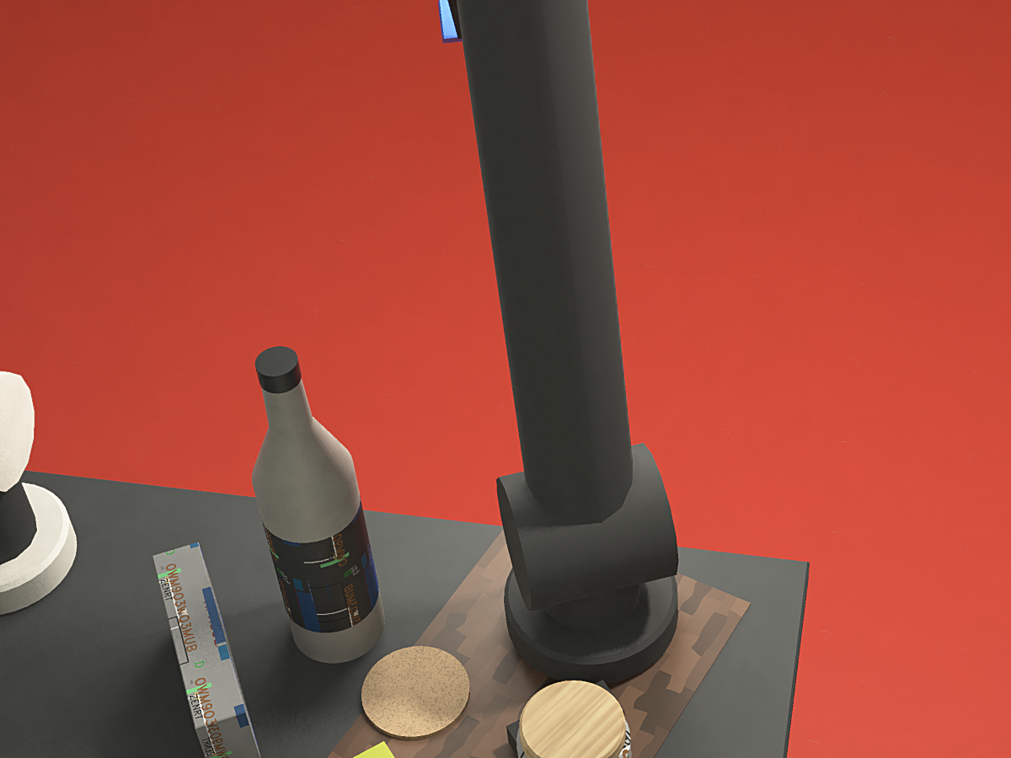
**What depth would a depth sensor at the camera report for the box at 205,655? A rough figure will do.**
~1.3 m

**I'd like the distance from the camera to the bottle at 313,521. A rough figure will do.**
~1.3 m

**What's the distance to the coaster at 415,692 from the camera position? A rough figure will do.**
~1.4 m

